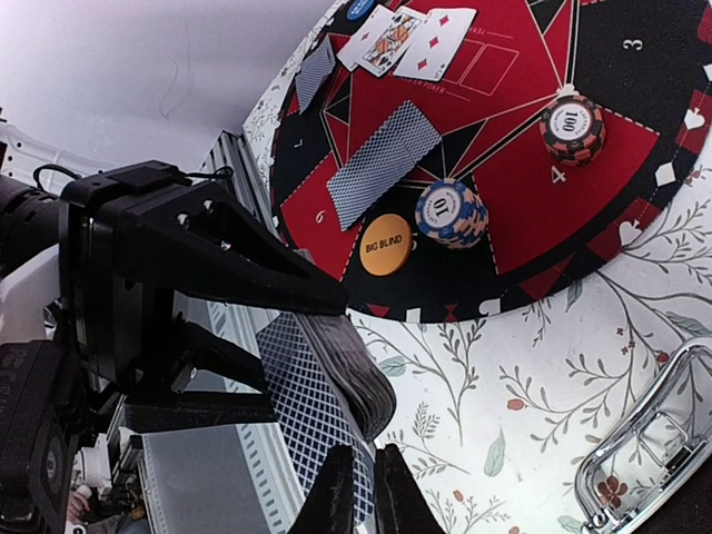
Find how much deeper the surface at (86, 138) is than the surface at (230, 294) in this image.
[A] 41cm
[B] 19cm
A
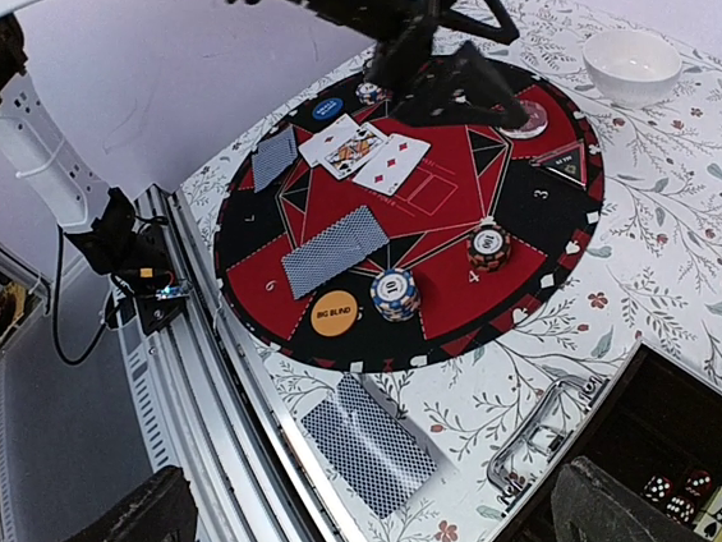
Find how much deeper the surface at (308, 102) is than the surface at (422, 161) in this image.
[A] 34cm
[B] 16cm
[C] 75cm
B
